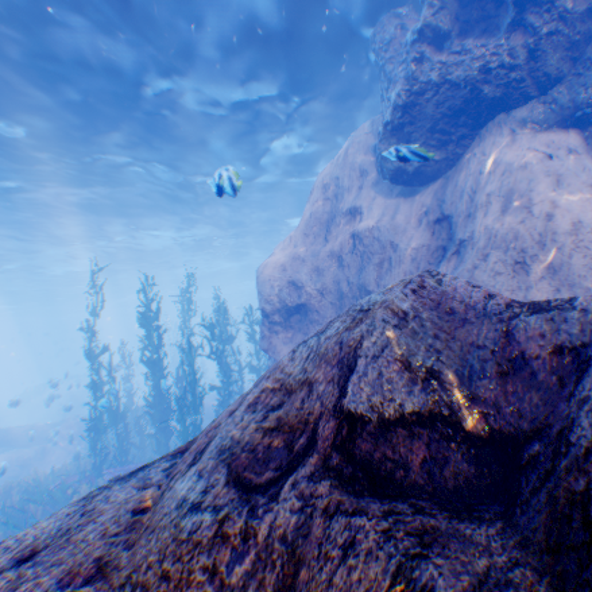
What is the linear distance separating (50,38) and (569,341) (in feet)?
40.5

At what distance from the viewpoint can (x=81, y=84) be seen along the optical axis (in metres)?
12.1

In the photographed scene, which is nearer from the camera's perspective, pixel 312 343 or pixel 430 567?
pixel 430 567

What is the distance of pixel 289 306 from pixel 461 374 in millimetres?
8972

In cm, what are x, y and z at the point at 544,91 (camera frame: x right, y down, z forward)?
(461, -380, 738)

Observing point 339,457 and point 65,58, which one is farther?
point 65,58

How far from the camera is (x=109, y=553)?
7.53 ft

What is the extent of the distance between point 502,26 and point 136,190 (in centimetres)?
1771

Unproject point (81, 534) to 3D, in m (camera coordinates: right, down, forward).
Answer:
(-1.11, 1.24, 2.47)

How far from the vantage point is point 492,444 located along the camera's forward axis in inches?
94.7

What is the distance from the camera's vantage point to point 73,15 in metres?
9.53

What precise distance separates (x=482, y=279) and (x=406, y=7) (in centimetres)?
779

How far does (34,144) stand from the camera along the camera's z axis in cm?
1532

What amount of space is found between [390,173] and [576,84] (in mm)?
3988

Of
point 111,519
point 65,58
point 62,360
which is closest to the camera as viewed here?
point 111,519

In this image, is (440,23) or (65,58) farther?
(65,58)

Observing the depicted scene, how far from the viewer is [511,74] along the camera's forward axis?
293 inches

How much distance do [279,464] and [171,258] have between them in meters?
38.8

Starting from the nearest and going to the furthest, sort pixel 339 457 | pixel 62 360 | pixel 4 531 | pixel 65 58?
pixel 339 457 → pixel 65 58 → pixel 4 531 → pixel 62 360

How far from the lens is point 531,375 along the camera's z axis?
8.00 ft

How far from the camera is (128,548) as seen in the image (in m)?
2.31

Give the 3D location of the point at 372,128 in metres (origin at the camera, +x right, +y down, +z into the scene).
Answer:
(2.24, -4.82, 11.95)

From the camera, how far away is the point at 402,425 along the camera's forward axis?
2.42 m
